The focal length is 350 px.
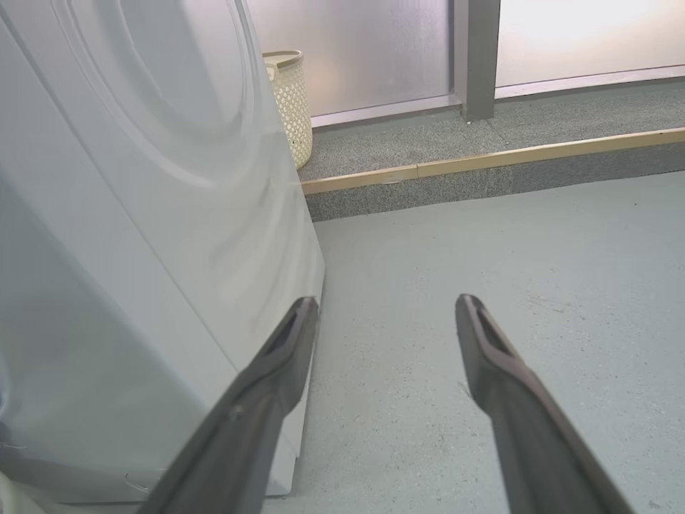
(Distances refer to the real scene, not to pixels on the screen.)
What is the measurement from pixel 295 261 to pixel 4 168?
44.5 cm

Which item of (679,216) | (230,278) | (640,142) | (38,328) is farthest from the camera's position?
(640,142)

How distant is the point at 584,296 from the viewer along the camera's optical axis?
62.6 cm

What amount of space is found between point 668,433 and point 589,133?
0.760 meters

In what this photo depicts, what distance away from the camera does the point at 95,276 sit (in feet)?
0.755

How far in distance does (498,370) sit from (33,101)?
0.260 meters

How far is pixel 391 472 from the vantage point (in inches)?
18.77

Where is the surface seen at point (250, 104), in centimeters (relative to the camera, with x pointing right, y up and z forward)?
(-12.2, 20.5, 48.6)

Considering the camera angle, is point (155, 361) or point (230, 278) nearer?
point (155, 361)

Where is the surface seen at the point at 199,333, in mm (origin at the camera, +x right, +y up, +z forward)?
(-125, -68, 326)

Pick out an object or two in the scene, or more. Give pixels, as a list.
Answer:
- cream perforated bin [286,101]

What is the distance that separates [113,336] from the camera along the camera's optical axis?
0.829 feet

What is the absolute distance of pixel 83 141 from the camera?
22.8 cm

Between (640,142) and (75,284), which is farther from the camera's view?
(640,142)

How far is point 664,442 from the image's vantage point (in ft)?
1.355

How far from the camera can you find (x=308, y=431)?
55.2 cm

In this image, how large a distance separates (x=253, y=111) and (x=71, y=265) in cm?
34.4

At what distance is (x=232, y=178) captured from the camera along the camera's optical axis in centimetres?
41.4
